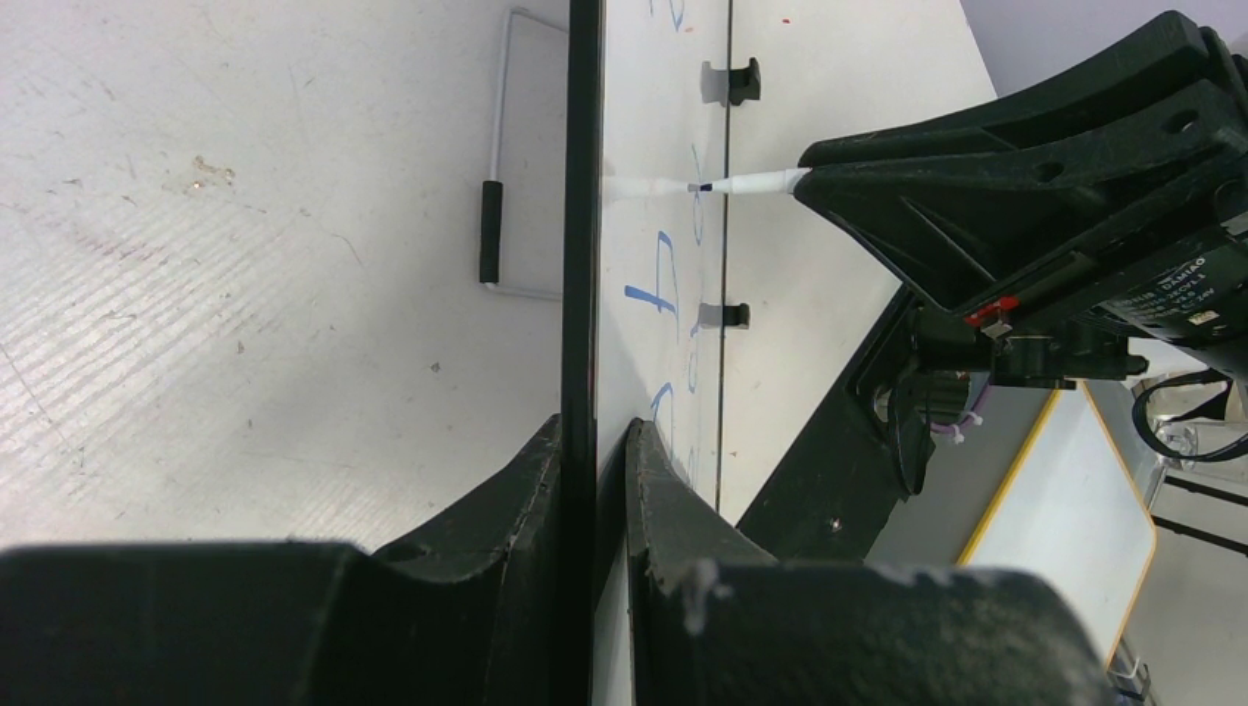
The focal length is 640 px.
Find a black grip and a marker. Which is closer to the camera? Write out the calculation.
Black grip: at (492, 187), depth ~ 33.2 cm
Marker: at (768, 183), depth ~ 25.1 cm
Comparison: 25.1 < 33.2
Closer to the camera: marker
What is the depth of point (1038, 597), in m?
0.033
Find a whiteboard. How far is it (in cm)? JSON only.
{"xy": [1063, 528], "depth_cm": 67.7}
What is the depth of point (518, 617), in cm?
7.7
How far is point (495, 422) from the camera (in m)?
0.337
